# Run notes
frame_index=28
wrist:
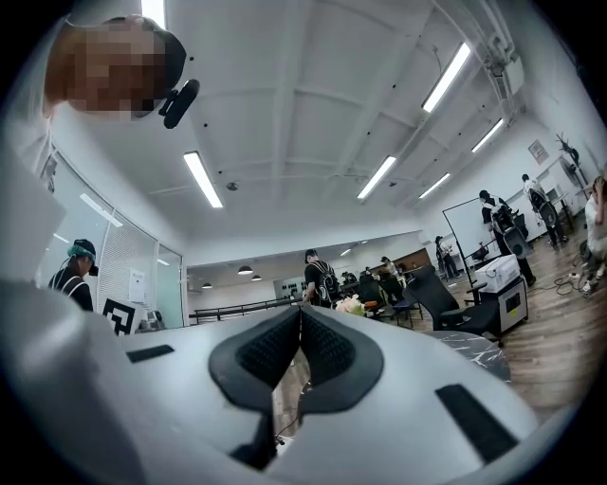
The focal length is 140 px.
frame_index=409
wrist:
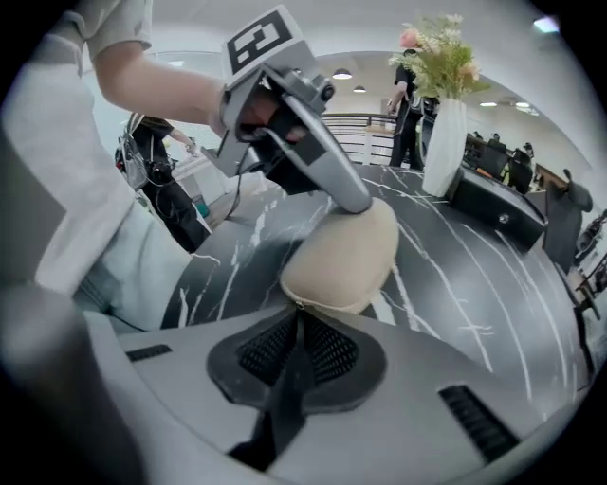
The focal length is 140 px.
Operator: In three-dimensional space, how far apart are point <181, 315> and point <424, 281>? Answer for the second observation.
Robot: around 0.28 m
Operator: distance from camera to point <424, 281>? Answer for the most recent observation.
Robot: around 0.13 m
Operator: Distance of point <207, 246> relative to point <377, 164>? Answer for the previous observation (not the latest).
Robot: around 4.79 m
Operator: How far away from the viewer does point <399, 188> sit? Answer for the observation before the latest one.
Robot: around 4.12 m
